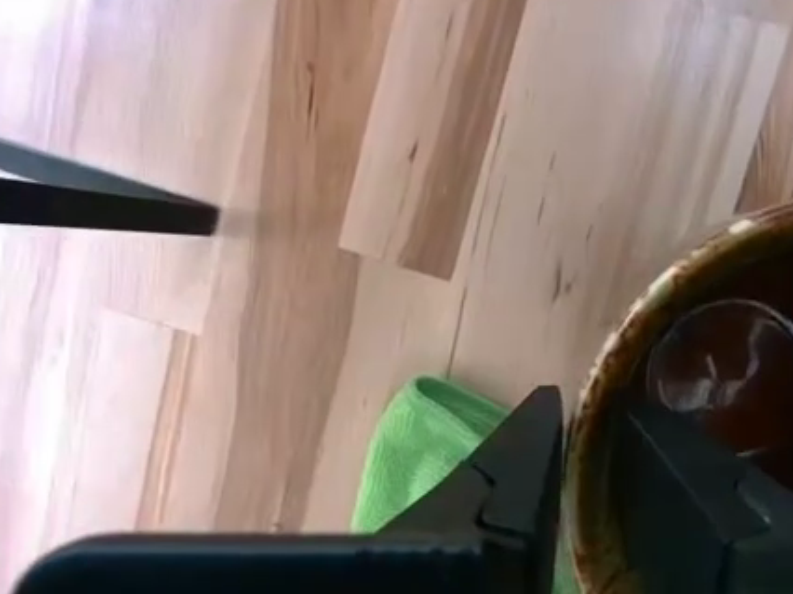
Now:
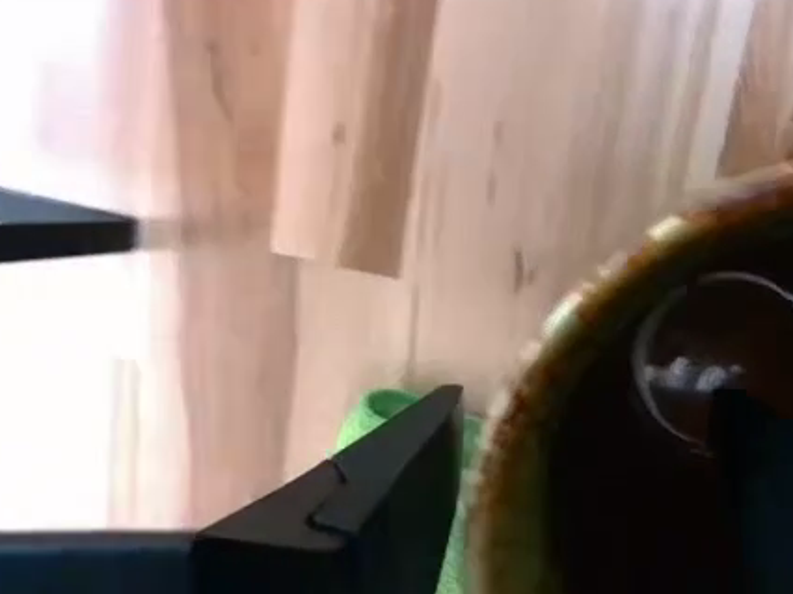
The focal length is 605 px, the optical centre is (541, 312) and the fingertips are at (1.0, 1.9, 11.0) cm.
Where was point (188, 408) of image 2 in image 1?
[239, 381]
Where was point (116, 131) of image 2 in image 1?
[212, 131]
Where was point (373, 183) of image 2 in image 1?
[437, 196]
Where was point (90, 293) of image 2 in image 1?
[163, 268]
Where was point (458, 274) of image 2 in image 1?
[504, 281]
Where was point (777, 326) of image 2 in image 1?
[773, 348]
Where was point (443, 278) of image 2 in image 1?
[490, 283]
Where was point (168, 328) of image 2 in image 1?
[232, 306]
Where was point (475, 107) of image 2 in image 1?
[535, 140]
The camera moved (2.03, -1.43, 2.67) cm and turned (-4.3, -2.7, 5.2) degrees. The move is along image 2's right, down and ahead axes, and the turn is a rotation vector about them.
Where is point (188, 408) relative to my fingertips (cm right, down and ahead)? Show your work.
Match in image 1: (239, 381)
Lens distortion: small
With the camera's turn undone = (239, 381) rotated by (4.3, 2.7, -5.2) degrees = (281, 359)
Parallax in x = 281 − 188 = 93 px
Pixels from centre = 281 − 541 = -260 px
Depth = (focal length × move right − pixels from centre × move ahead) ÷ parallax = (605 × 2.03 − (-260) × 2.67) ÷ 93 = (1228.15 − (-694.2)) ÷ 93 = 1922.35 ÷ 93 = 20.7 cm
Right of the camera = (x − centre x) × depth ÷ focal length = (188 − 541) × 20.7 ÷ 605 = -12.1 cm
Down from the camera = (y − centre y) × depth ÷ focal length = (408 − 312) × 20.7 ÷ 605 = 3.3 cm
Offset = (right, down, depth) − fingertips = (-12.1, 3.3, 20.7) − (1.0, 1.9, 11.0) = (-13.1, 1.4, 9.7) cm
Would the fingertips close on that exact spot? no
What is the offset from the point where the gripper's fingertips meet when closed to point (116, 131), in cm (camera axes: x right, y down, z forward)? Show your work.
Match in image 1: (212, 131)
Lens distortion: small
With the camera's turn undone = (212, 131) rotated by (4.3, 2.7, -5.2) degrees = (224, 115)
Parallax in x = 224 − 116 = 108 px
Pixels from centre = 224 − 541 = -317 px
Depth = (focal length × move right − pixels from centre × move ahead) ÷ parallax = (605 × 2.03 − (-317) × 2.67) ÷ 108 = (1228.15 − (-846.39)) ÷ 108 = 2074.54 ÷ 108 = 19.2 cm
Right of the camera ≈ -13.7 cm
Down from the camera ≈ -5.9 cm
Offset = (right, down, depth) − fingertips = (-13.7, -5.9, 19.2) − (1.0, 1.9, 11.0) = (-14.7, -7.8, 8.2) cm
Would the fingertips close on that exact spot? no
